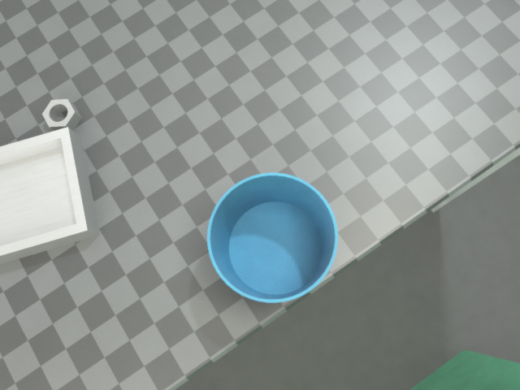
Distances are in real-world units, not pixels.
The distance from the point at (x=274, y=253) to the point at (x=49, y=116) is 6.8 inches.
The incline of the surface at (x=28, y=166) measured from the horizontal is 0 deg.
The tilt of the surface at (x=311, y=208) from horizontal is 84 deg.
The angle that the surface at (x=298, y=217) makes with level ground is 0 deg.
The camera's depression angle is 76 deg.
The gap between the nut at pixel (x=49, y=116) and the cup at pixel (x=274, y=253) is 4.9 inches.
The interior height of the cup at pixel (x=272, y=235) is 1.8 inches.
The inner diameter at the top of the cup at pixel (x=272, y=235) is 2.5 inches.
